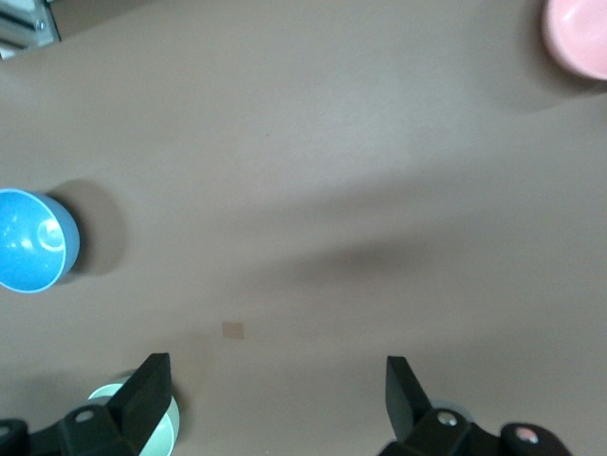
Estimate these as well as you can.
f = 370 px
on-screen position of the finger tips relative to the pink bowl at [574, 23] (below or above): below
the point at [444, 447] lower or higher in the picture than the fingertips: lower
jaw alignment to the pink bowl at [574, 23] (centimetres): 28.0 to the right, then 24.0 up
